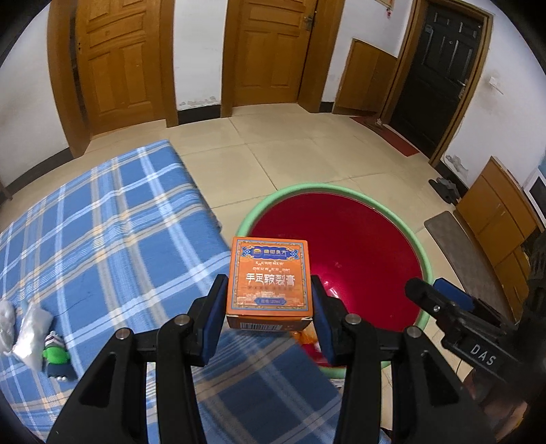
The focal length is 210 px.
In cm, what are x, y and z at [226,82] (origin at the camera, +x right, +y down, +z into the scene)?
(-33.6, -109.8, 131.5)

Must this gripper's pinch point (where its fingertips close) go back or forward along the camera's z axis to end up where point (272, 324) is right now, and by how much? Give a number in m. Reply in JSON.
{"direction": "back", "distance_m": 0.027}

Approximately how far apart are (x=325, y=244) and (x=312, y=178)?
85.8cm

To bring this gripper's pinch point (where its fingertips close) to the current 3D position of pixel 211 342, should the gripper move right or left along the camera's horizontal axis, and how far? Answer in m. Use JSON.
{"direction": "left", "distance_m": 0.024}

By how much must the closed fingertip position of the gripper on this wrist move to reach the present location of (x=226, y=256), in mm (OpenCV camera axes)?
(-38, -8, 47)

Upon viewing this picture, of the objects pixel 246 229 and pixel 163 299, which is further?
pixel 246 229

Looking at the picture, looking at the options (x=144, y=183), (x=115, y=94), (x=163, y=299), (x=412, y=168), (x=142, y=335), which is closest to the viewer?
(x=142, y=335)

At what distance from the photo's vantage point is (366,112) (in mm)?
2043

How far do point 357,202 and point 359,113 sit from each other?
2346 mm

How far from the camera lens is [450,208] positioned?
124.1 centimetres

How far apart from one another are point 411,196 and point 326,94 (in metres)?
1.284

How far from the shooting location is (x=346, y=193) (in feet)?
0.915

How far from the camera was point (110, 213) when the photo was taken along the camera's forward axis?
7.43 inches

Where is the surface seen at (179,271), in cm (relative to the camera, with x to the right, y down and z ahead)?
(-7.7, 3.8, 16.3)

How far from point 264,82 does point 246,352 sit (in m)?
2.083

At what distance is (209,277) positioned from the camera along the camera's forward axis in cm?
16.3

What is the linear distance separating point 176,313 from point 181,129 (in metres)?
1.577

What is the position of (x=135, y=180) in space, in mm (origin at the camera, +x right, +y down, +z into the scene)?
(-172, -58, 225)

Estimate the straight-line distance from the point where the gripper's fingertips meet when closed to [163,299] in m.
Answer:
0.090

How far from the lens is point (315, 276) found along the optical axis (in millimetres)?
111

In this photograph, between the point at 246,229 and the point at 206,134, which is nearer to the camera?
the point at 246,229

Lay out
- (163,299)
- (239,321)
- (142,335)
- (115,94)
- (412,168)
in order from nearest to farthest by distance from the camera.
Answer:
(142,335) → (239,321) → (163,299) → (115,94) → (412,168)

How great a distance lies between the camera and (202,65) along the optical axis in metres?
1.117

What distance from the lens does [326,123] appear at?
5.623 ft

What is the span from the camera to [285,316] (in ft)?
0.318

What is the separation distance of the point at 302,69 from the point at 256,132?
3.287 feet

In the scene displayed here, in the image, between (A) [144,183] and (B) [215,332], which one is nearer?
(B) [215,332]
